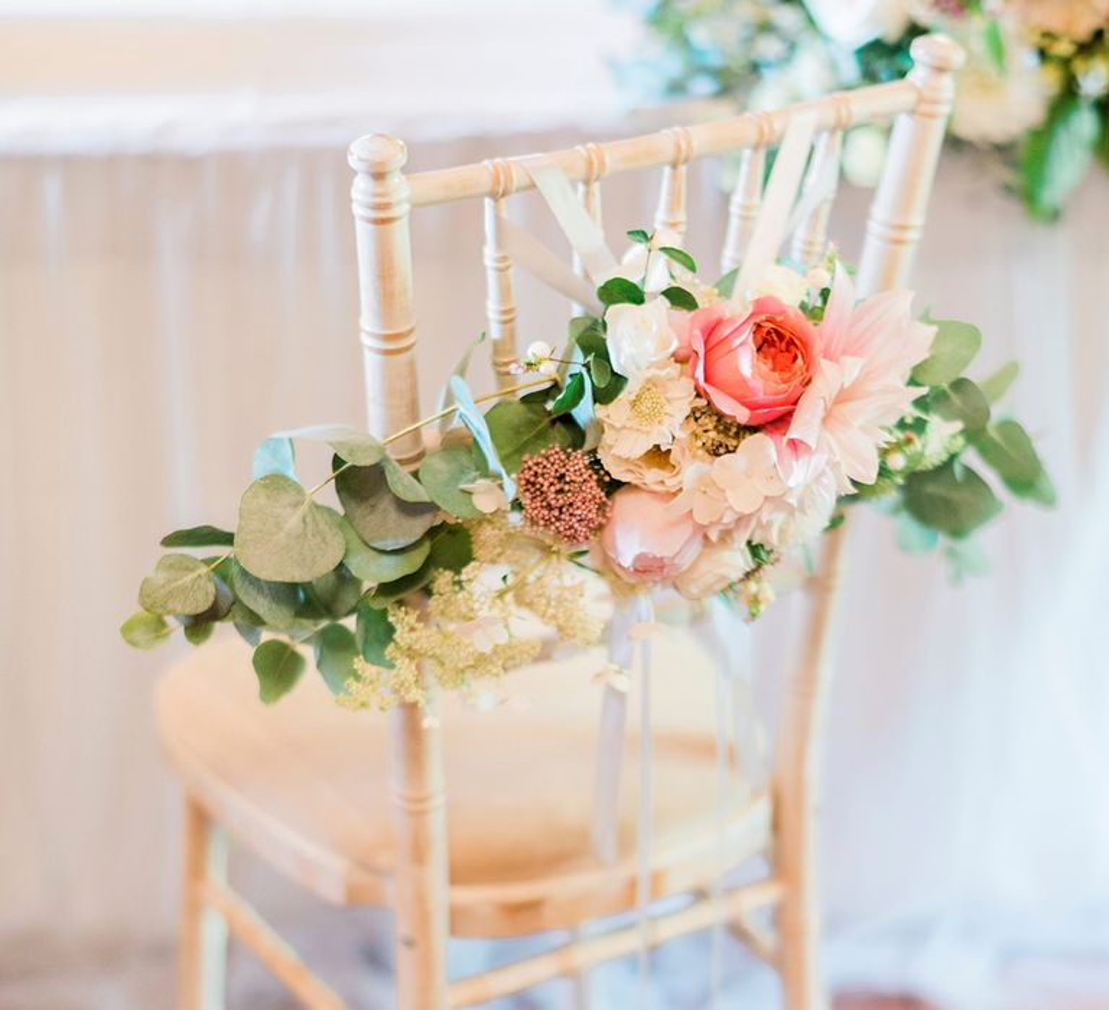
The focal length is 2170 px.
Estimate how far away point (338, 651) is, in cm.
136.5
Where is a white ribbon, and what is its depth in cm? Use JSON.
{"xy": [777, 201], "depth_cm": 134.9}
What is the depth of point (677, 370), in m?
1.263
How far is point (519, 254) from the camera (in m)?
1.282
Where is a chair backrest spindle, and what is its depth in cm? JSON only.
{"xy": [822, 211], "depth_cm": 143.1}
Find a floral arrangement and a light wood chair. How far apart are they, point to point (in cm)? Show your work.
Floral arrangement: pixel (598, 484), depth ≈ 128.8 cm
Light wood chair: pixel (527, 758), depth ≈ 161.5 cm
Offset in the image plane ≈ 20.6 cm
Depth offset = 161.5 − 128.8 = 32.7 cm
Straight-line distance = √(offset in the image plane² + depth offset²) = √(20.6² + 32.7²) = 38.6 cm
